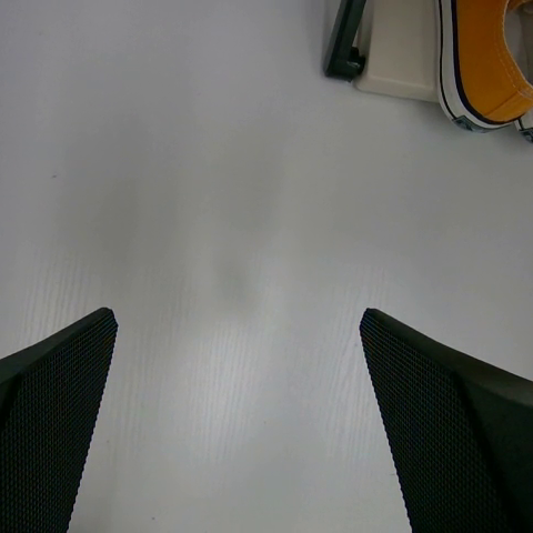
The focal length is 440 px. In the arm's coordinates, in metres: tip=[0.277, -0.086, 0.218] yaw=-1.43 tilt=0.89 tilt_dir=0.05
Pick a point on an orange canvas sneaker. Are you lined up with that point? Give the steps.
Orange canvas sneaker: at (502, 47)
Spot straight below the gripper: (210, 293)
Error right in the image ≈ 0.186 m
Error up in the image ≈ 0.167 m
Image right, in the arm's axes = (cos(yaw), sin(yaw)) = (cos(-1.43), sin(-1.43)) = (0.140, -0.990)
Image up, in the arm's axes = (-sin(yaw), cos(yaw)) = (0.990, 0.140)
Move = error right × image right + error up × image up = 0.186 × (0.140, -0.990) + 0.167 × (0.990, 0.140) = (0.191, -0.161) m
Goal = tip + move = (0.277, -0.086) + (0.191, -0.161) = (0.468, -0.247) m
Distance to move = √(0.191² + (-0.161)²) = 0.250 m
Lined up (within 0.02 m)? 0.250 ≥ 0.02, so no
